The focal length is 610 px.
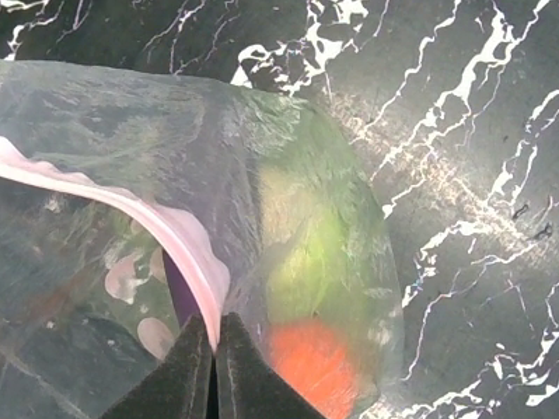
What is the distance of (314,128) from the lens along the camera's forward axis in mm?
443

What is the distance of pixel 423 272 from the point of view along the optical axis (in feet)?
1.46

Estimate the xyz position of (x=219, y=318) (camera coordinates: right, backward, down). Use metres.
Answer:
(-0.013, -0.128, 0.023)

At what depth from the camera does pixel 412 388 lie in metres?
0.44

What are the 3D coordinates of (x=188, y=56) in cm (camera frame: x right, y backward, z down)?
(-6.9, -45.6, -11.4)

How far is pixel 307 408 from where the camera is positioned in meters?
0.09

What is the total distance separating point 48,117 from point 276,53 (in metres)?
0.30

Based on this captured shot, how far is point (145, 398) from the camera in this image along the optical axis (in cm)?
8.8

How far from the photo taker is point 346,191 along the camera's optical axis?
439mm

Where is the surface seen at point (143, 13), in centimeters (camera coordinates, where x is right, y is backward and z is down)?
(-10.3, -45.8, -14.8)

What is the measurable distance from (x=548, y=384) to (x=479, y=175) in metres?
0.15

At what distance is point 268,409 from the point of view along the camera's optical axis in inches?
3.37

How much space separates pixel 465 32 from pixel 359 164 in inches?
4.53

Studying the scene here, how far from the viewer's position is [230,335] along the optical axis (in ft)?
0.40

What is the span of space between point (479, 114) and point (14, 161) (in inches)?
14.31

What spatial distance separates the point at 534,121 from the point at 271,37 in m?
0.19

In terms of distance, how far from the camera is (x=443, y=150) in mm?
442

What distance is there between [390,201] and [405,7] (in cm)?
13.6
